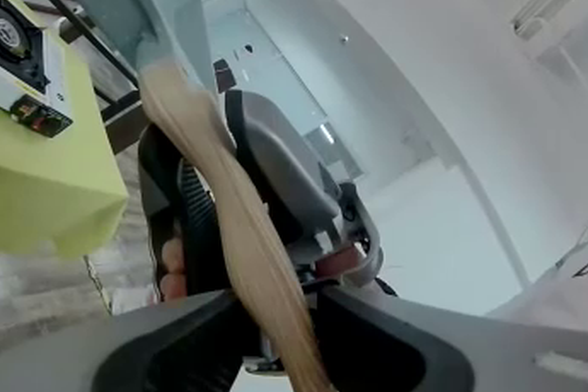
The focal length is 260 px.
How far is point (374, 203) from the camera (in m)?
2.972
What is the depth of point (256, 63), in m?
3.872
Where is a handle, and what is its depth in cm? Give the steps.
Position in the image: (237, 232)
Opposite edges: (224, 258), (276, 234)
Apparent size = √((276 - 224)² + (258 - 234)²) = 57 px
Actual size ≈ 2.3 cm
Distance = focal length × actual size / apparent size = 260 × 2.3 / 57 = 10.5 cm
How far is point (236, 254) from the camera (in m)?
0.097
